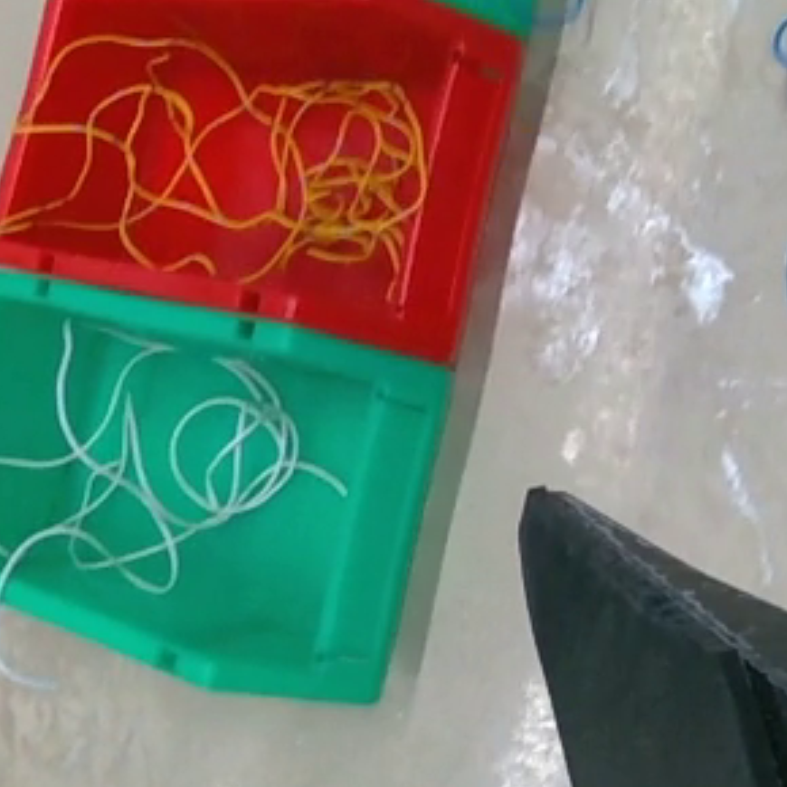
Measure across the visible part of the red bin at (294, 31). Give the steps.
Actual size ≈ 18.2 cm
Edge pixels: (28, 85), (489, 188)
Apparent size = √((489 - 28)² + (188 - 85)²) = 472 px
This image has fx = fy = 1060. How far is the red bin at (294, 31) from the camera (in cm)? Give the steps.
Distance = focal length · actual size / apparent size = 1060 · 18.2 / 472 = 40.9 cm
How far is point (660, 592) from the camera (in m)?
0.103
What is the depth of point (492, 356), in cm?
39.4
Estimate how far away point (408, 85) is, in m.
0.409
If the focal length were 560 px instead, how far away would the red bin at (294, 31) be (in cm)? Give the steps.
Distance = focal length · actual size / apparent size = 560 · 18.2 / 472 = 21.6 cm
